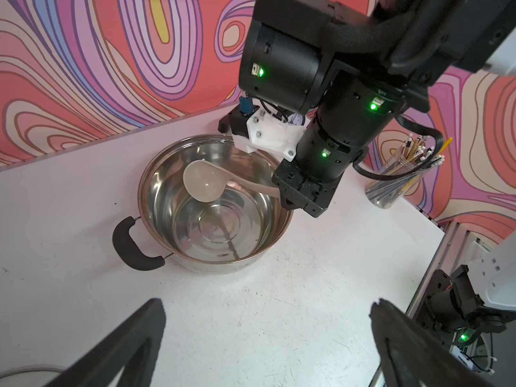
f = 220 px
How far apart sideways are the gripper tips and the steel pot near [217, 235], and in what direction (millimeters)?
106 to the left
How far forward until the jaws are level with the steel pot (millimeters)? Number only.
296
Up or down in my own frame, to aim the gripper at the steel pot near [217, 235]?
down
